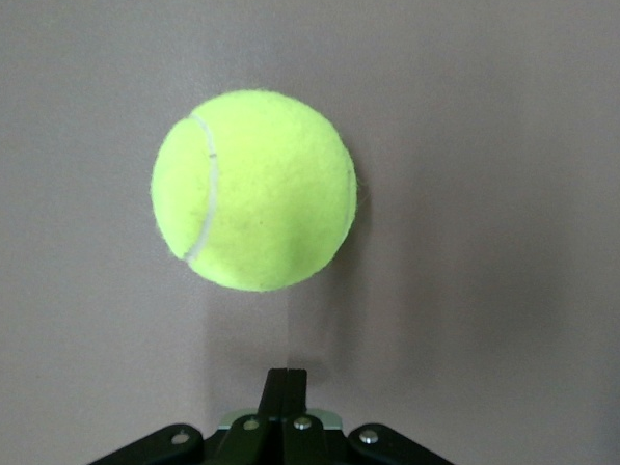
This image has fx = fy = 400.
<question>What's the depth of point (381, 447) in this frame? Answer in a sentence.</question>
<answer>From where the picture was taken, point (381, 447) is about 10.3 centimetres away.</answer>
<question>Depth reading at the ball seen at (254, 190)? Answer in a sentence.</question>
<answer>From the viewpoint of this photo, the ball seen at (254, 190) is 10.9 centimetres away.</answer>
<question>Say the depth of point (269, 208). Answer in a sentence.</question>
<answer>Point (269, 208) has a depth from the camera of 11.0 centimetres.</answer>
<question>What's the distance from my viewpoint to point (326, 143)? Answer in a sentence.</question>
<answer>The estimated depth of point (326, 143) from the camera is 12.1 centimetres.</answer>
